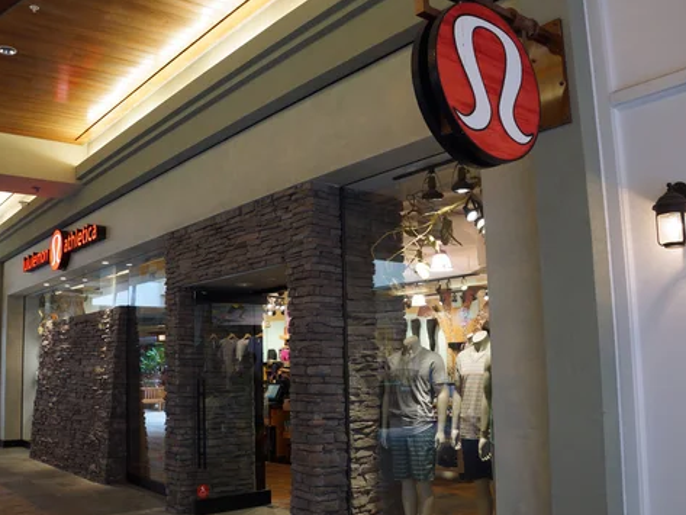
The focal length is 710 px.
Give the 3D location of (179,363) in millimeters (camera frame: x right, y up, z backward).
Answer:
(-1741, -1125, -7451)

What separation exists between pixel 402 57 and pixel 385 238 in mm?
1447

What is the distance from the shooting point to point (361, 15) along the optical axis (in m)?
5.11

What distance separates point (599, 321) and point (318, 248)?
8.43 ft

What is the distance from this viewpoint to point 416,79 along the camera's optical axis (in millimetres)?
3075

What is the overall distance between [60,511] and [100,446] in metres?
1.75

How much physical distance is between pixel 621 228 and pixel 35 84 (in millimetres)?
6469

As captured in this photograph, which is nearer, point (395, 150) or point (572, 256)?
point (572, 256)

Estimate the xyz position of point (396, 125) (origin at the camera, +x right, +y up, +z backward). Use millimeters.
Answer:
(374, 923, -4974)

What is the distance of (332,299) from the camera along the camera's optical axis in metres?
5.69

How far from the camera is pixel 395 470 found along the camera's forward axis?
17.8 ft

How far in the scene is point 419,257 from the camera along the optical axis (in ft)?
17.6

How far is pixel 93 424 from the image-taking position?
9.64 metres

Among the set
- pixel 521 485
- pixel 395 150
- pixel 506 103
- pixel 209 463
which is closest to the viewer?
pixel 506 103

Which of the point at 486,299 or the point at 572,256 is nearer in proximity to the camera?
the point at 572,256

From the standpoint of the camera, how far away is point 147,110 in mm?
8155

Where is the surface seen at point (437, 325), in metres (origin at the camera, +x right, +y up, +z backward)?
(0.68, -0.49, -5.12)

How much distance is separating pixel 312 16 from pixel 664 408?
3.63 m

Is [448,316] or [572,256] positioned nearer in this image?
[572,256]

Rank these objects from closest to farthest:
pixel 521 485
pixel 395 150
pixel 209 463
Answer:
1. pixel 521 485
2. pixel 395 150
3. pixel 209 463

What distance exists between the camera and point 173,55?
23.5 feet

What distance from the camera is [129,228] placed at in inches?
349

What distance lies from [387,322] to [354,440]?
97 centimetres
